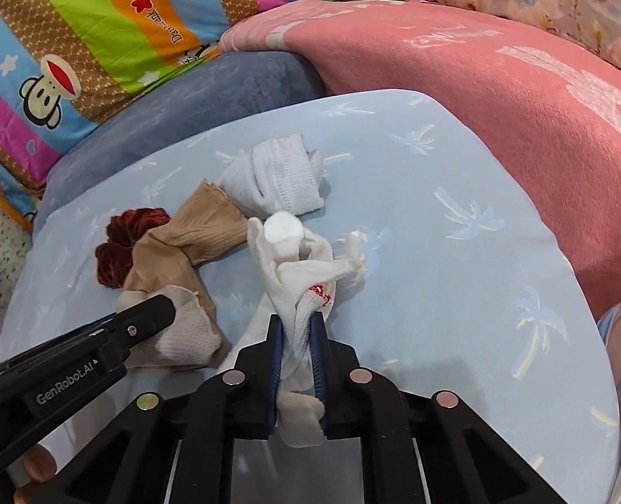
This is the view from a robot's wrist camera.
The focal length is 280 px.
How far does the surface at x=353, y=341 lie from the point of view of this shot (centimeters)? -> 13.1 cm
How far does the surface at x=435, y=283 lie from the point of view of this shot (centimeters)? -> 13.9 cm
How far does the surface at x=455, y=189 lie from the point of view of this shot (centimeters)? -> 17.4 cm
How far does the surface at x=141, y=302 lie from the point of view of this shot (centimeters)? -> 12.2 cm
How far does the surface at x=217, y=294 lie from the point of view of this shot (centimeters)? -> 16.3 cm
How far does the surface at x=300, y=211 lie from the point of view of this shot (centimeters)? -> 17.2 cm
